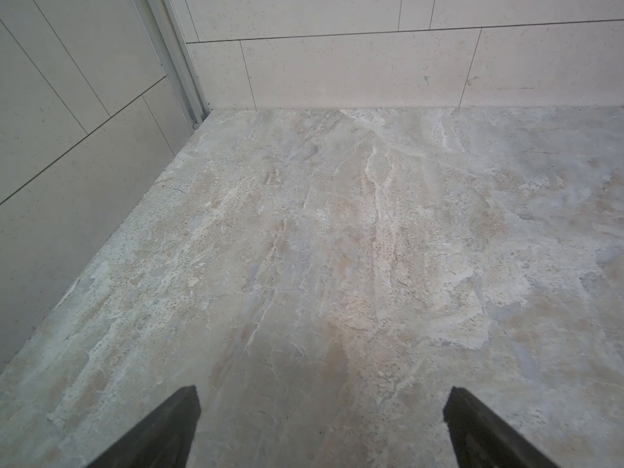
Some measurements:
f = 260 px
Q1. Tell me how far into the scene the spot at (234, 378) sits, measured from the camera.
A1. 16 cm

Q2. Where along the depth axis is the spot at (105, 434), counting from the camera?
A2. 15 cm

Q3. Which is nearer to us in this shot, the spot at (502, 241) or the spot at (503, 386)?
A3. The spot at (503, 386)

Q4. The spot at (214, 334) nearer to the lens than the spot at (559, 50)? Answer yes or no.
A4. Yes

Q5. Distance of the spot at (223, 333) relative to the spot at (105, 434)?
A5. 8 cm

